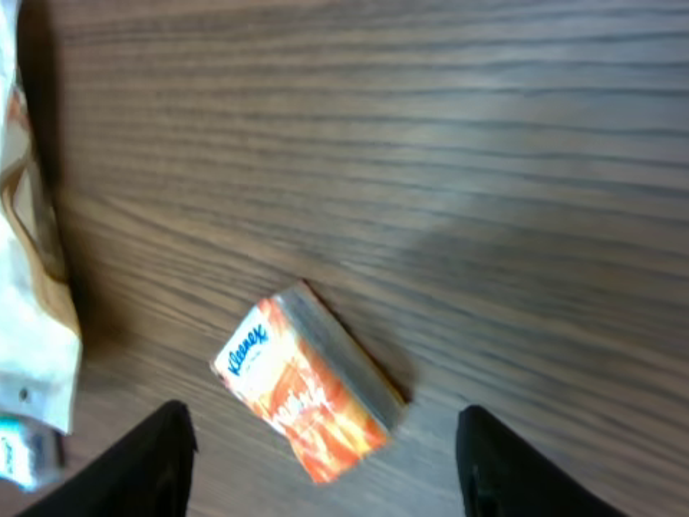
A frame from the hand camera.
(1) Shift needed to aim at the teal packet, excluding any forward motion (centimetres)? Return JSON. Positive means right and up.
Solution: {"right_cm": -21, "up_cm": -15}
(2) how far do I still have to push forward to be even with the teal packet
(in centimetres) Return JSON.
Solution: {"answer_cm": 14}
